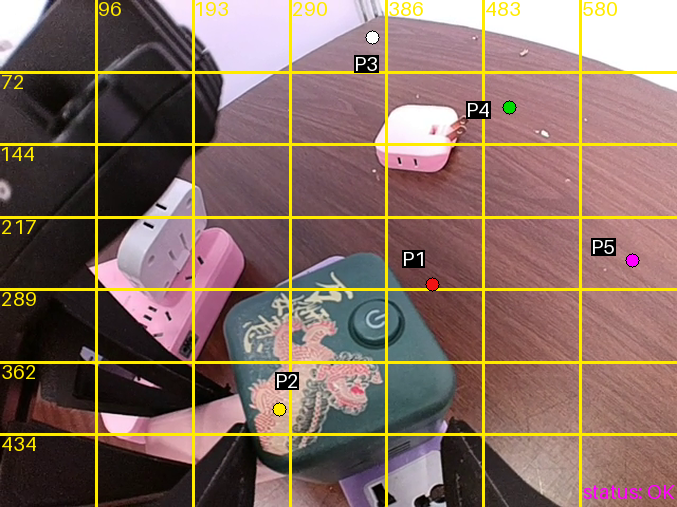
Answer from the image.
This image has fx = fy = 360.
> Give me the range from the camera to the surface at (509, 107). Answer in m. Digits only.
0.275
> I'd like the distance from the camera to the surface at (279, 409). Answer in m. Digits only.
0.083
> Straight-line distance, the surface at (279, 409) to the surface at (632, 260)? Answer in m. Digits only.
0.208
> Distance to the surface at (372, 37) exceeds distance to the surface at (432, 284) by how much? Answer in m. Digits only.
0.244
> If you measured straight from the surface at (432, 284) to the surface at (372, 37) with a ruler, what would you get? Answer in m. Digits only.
0.404
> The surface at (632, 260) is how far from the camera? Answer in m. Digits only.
0.166
